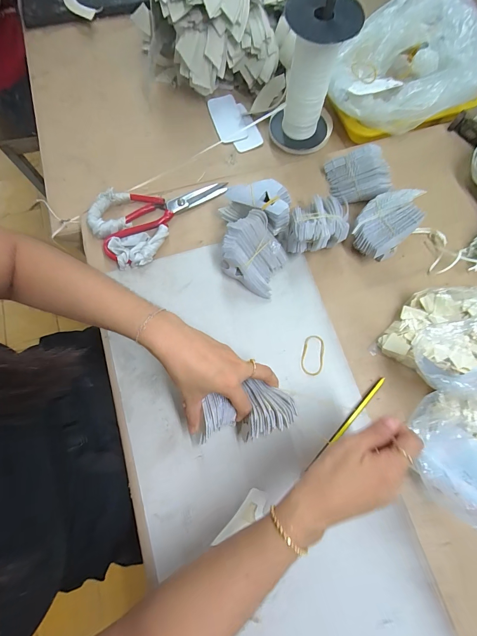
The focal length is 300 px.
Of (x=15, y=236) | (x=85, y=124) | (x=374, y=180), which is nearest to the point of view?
(x=15, y=236)

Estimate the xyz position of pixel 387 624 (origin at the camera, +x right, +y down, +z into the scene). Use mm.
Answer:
(166, 342, 335)

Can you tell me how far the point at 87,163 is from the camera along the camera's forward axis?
21.12 inches

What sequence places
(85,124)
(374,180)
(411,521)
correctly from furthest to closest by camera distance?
1. (85,124)
2. (374,180)
3. (411,521)

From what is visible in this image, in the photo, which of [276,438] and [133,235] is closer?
[276,438]

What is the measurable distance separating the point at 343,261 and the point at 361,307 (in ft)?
0.25

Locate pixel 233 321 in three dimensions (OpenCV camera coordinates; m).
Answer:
(-0.007, 0.005, 0.426)

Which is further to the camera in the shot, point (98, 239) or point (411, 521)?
point (98, 239)

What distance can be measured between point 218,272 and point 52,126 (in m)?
0.43

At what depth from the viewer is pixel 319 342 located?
1.372ft

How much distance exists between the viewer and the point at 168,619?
251mm

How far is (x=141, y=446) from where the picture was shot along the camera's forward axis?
1.249 ft

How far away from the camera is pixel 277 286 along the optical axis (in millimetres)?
437

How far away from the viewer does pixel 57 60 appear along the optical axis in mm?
590

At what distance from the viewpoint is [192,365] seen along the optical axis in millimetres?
310

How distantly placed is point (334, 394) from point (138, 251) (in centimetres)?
33.8

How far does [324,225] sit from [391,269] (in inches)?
5.17

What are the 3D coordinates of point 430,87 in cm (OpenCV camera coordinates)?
(27.4, -32.9, 43.0)

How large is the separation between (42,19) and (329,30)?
597mm

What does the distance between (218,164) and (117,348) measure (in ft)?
1.17

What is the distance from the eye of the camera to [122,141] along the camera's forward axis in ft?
1.77

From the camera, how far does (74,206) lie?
490 millimetres

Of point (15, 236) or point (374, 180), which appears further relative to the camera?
point (374, 180)
